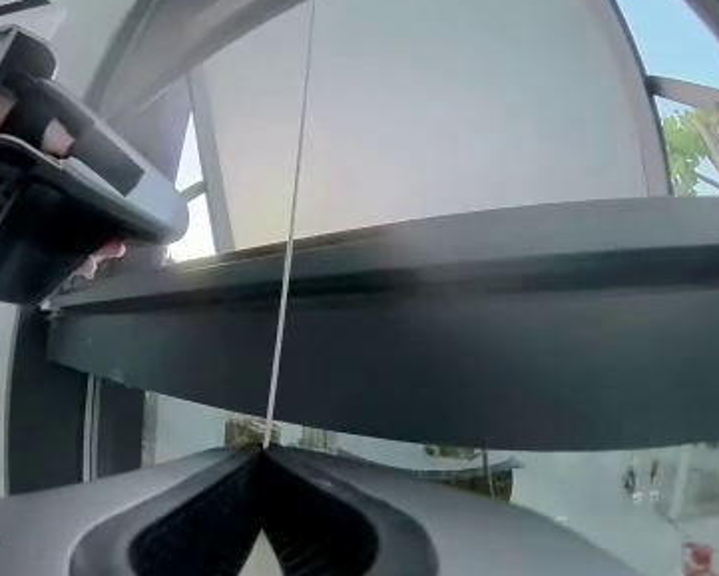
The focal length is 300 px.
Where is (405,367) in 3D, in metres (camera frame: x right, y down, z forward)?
(0.021, 0.036, 0.139)

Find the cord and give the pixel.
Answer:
(281, 307)

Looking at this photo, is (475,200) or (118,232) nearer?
(118,232)

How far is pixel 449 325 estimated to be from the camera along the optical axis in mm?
135

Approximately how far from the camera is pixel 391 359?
0.464 ft

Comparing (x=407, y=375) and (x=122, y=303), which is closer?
(x=407, y=375)

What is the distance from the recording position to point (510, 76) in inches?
16.69

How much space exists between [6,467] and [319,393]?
1.604ft

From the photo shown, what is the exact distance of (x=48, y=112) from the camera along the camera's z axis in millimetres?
73

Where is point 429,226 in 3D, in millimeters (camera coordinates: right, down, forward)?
(30, -26, 133)

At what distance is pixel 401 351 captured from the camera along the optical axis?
14.0cm

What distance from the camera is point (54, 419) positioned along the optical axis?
270 millimetres

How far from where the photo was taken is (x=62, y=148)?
0.081m

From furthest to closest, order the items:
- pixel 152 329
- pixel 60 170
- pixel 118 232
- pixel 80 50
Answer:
1. pixel 80 50
2. pixel 152 329
3. pixel 118 232
4. pixel 60 170

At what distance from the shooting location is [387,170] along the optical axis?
0.499 metres

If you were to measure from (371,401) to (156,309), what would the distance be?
17.8 centimetres

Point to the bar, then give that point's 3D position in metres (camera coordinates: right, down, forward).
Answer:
(484, 319), at (0.053, 0.013, 0.130)

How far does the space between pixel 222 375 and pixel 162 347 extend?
2.65 inches

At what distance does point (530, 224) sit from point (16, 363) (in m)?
0.549
